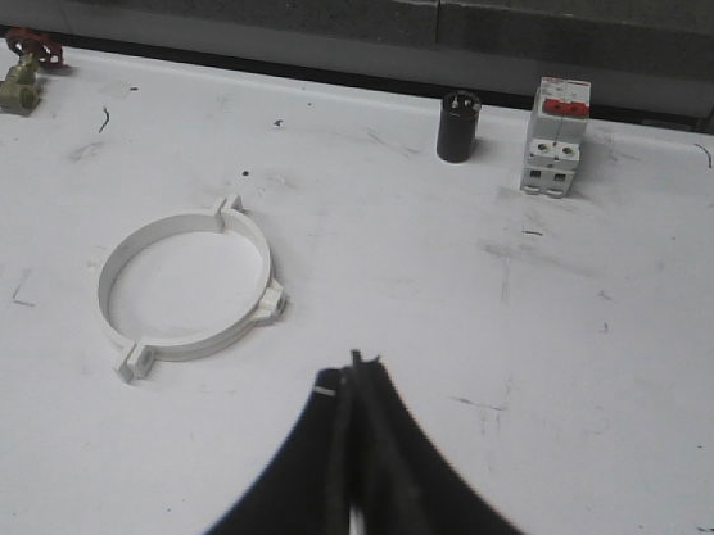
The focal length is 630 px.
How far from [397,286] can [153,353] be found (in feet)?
0.562

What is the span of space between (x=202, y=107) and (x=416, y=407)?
0.335 m

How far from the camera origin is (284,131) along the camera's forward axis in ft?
1.786

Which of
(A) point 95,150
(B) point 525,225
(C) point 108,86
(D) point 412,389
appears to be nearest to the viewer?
(D) point 412,389

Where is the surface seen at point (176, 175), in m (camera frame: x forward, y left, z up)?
(0.518, 0.149, 0.076)

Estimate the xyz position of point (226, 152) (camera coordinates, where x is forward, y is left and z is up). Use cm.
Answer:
(53.2, 11.1, 9.8)

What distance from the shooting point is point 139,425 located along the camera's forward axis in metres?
0.396

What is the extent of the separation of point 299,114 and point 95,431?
307 mm

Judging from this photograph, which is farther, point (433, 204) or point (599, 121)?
point (599, 121)

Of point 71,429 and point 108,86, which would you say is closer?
point 71,429

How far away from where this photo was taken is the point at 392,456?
0.083 m

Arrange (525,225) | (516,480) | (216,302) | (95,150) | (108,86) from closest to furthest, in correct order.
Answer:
(516,480)
(216,302)
(525,225)
(95,150)
(108,86)

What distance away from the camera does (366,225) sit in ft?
1.586

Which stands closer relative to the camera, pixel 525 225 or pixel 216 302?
pixel 216 302

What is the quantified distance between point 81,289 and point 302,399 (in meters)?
0.184

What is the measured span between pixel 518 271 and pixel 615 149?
0.152 m

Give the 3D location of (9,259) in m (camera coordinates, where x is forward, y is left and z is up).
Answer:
(0.471, 0.260, 0.006)

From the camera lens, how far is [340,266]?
46.3 centimetres

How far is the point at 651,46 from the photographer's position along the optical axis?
470 millimetres

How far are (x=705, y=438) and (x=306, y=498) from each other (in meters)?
0.382

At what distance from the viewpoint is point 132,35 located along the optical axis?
0.600 metres

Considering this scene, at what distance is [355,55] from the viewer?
55.7 centimetres

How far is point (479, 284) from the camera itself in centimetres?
45.0
